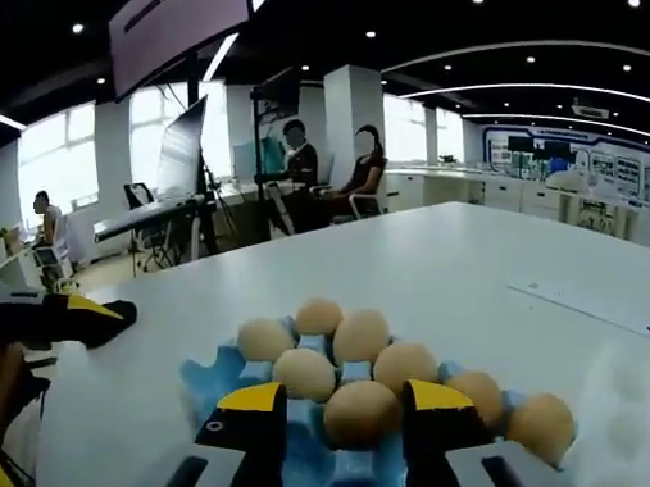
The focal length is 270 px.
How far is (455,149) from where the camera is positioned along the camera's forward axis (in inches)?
227.05

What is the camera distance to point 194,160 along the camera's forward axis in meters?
0.548

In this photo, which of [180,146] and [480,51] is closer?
[180,146]

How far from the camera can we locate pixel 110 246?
3475 millimetres

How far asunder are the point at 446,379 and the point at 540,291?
276 millimetres

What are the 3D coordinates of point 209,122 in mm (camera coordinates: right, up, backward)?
(-1970, 2057, -3965)

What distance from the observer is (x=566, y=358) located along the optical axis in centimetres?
16.0

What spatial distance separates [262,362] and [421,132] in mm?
6559

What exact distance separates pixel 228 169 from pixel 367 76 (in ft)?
9.448

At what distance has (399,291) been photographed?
33.5 cm

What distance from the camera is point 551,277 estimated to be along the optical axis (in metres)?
0.313

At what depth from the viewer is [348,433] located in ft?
0.351

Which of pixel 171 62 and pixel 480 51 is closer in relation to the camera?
pixel 171 62

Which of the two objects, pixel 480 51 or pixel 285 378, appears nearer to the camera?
pixel 285 378

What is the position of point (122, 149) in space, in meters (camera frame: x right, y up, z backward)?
(-3.314, 1.568, -3.299)

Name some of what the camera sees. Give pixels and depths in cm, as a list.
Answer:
- blue egg tray (207, 382): 16.8 cm

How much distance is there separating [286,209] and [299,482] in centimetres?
221.4

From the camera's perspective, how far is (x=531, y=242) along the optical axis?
470mm
